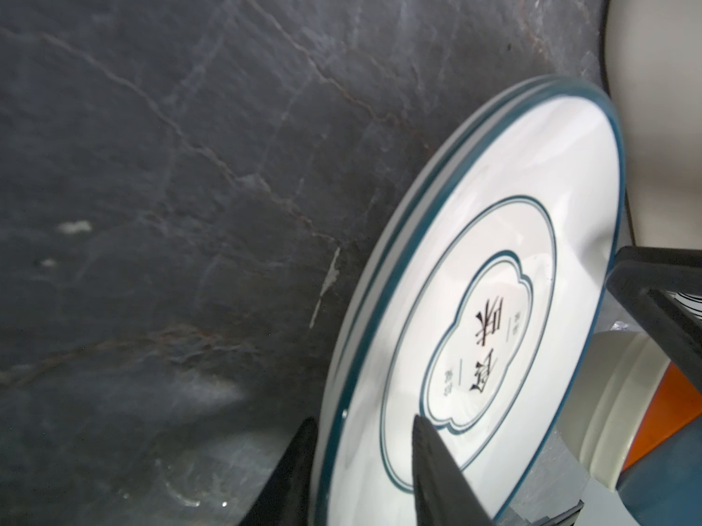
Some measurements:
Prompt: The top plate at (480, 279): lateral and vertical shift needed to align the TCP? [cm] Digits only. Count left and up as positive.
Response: -4.8, +2.1

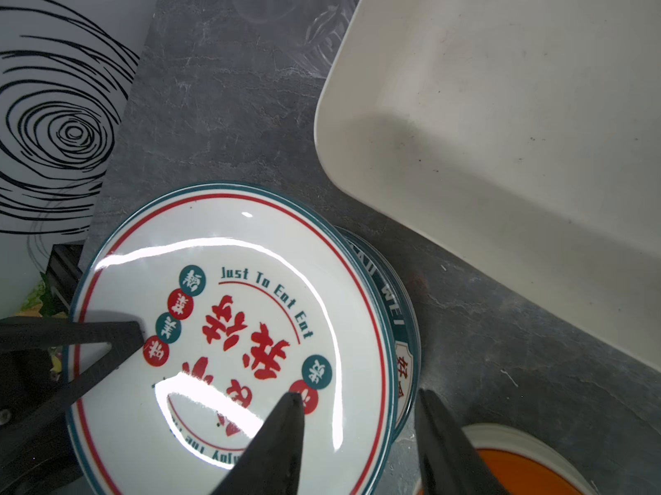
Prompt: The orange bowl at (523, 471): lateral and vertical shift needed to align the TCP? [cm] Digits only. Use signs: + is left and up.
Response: -8.9, -7.7

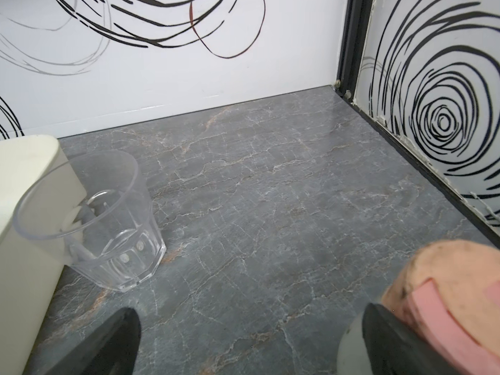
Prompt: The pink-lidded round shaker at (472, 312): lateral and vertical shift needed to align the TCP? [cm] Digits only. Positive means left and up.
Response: -7.0, +2.0

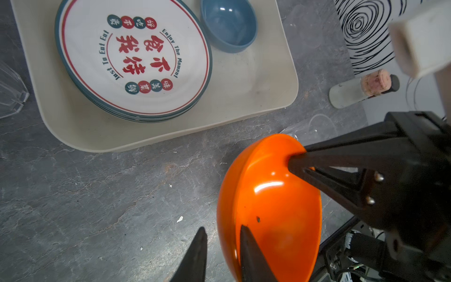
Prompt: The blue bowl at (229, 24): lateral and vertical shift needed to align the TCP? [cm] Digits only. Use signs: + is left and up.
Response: -1.7, +14.8

